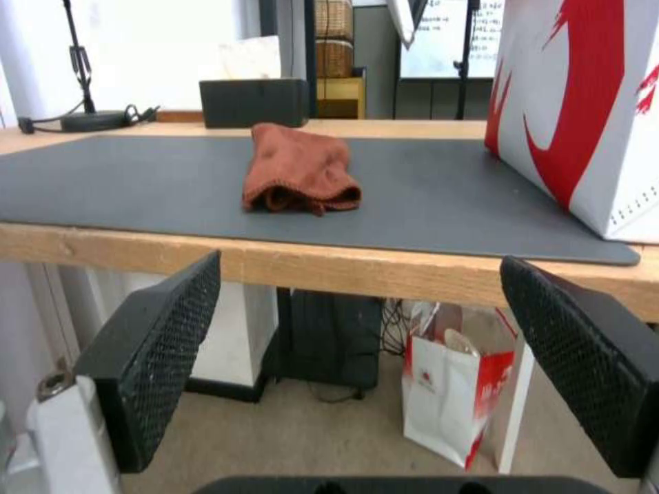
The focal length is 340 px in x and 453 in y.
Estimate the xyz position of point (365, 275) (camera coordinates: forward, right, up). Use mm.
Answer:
(228, 24, -15)

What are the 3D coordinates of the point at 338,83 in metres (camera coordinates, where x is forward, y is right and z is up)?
(2.267, 0.063, 0.830)

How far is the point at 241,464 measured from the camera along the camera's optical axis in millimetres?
969

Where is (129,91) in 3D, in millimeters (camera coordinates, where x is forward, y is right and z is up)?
(994, -592, 347)

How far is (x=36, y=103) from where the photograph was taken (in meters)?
1.063

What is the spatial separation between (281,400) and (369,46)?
6.938 feet

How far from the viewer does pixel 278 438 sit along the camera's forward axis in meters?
1.029

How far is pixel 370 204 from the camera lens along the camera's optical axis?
0.992 ft

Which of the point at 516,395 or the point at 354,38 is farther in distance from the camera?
the point at 354,38

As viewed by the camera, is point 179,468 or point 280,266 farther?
point 179,468

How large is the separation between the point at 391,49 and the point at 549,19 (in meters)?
2.413

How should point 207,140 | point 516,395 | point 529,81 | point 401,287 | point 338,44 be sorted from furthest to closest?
point 338,44
point 516,395
point 207,140
point 529,81
point 401,287

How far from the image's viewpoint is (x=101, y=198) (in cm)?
33.6

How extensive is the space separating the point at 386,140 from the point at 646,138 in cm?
38.3

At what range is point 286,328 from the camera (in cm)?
120.8

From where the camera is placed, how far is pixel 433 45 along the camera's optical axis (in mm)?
2231

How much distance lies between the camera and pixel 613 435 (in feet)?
0.243

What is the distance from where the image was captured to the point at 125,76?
0.985 m

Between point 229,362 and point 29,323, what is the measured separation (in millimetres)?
577

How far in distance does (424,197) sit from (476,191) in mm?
55

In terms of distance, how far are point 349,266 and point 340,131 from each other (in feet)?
1.583

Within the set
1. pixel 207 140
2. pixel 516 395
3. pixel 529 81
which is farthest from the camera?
pixel 516 395

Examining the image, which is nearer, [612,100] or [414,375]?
[612,100]
